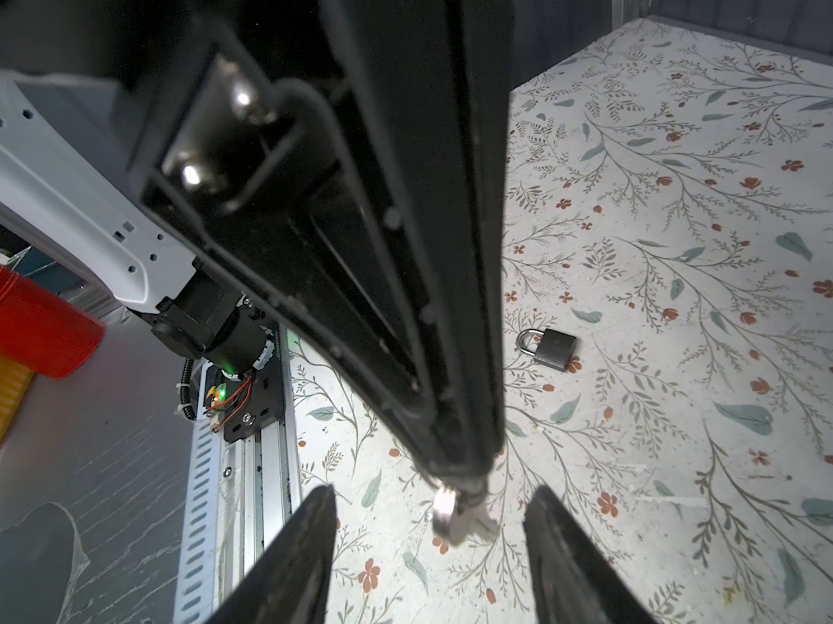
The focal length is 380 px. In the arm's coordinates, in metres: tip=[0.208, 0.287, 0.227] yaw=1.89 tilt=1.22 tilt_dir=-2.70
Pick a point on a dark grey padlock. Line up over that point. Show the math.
Dark grey padlock: at (554, 350)
Spot straight below the gripper: (533, 595)
Error right in the image ≈ 0.051 m
Error up in the image ≈ 0.159 m
Image right, in the arm's axes = (cos(yaw), sin(yaw)) = (cos(1.89), sin(1.89)) = (-0.314, 0.949)
Image up, in the arm's axes = (-sin(yaw), cos(yaw)) = (-0.949, -0.314)
Move = error right × image right + error up × image up = 0.051 × (-0.314, 0.949) + 0.159 × (-0.949, -0.314) = (-0.167, -0.002) m
Target = tip + move = (0.208, 0.287) + (-0.167, -0.002) = (0.041, 0.285) m
Distance to move = √((-0.167)² + (-0.002)²) = 0.167 m
Lined up already (within 0.02 m)? 0.167 ≥ 0.02, so no
